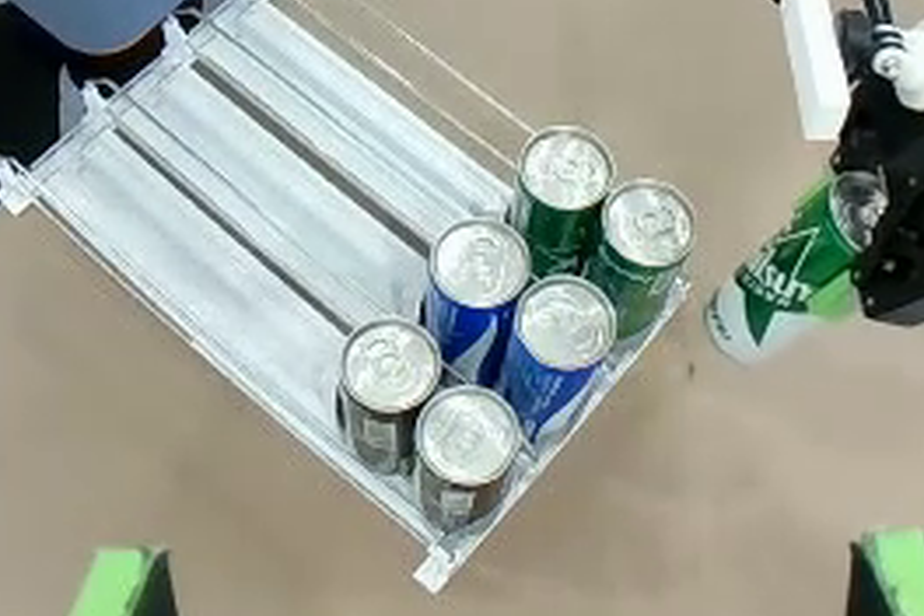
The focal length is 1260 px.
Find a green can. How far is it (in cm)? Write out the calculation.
Location: (638, 257)
Edges: (595, 248), (680, 270)
Span in pixels = √((680 − 595)² + (270 − 248)²) = 88 px
Physical span ≈ 4.6 cm
Distance from the camera = focal length × physical span ÷ span in pixels = 1260 × 4.6 ÷ 88 = 65.9 cm
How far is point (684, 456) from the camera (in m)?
0.754
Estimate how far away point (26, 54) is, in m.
0.978
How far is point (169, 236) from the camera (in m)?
0.779
